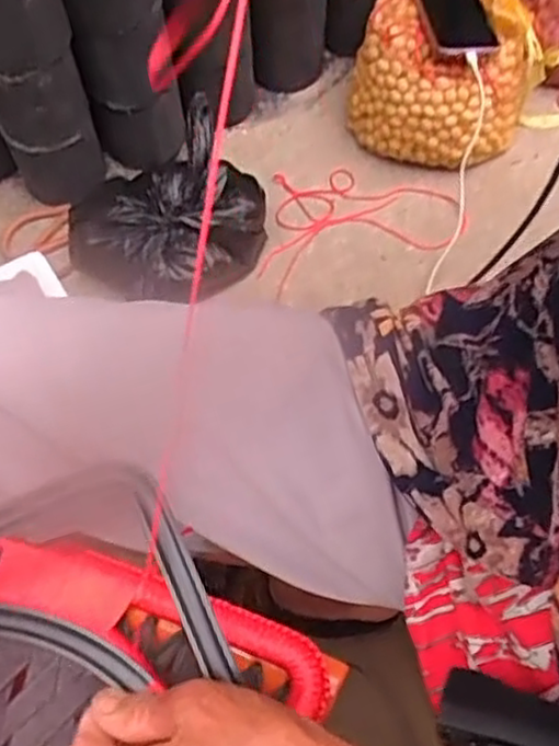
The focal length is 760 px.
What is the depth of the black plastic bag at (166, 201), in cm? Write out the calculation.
Endpoints: (70, 259), (213, 126)
Physical size ~ 22.1 cm
Apparent size = sqrt((213 - 70)**2 + (259 - 126)**2) = 195 px
Distance from the camera = focal length * physical size / apparent size = 760 * 22.1 / 195 = 86.1 cm
